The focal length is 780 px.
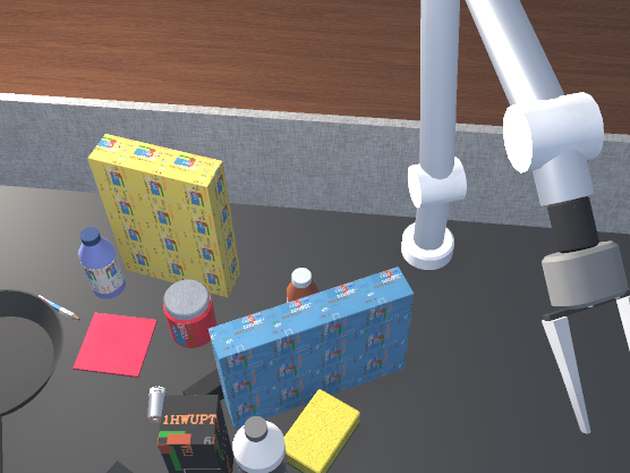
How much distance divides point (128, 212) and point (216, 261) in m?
0.159

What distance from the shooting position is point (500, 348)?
49.35 inches

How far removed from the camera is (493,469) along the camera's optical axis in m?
1.124

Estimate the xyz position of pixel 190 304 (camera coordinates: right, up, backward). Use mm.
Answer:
(-193, -106, -1206)

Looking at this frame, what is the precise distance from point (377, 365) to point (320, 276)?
226 millimetres

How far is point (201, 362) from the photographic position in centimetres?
125.0

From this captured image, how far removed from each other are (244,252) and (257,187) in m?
0.218

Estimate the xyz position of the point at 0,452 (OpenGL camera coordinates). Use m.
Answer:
(-0.447, -0.306, -1.105)

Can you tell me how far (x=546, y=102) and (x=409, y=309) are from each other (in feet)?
1.371

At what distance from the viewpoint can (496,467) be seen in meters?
1.125

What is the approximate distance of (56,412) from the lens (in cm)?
119.8

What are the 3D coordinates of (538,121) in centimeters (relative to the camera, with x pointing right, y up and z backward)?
(21.8, 11.1, -75.5)

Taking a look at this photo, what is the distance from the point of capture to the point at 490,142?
140.2 centimetres

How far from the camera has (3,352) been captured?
1.265 meters

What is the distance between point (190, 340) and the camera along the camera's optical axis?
124.4cm

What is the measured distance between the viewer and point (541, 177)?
78.1 cm
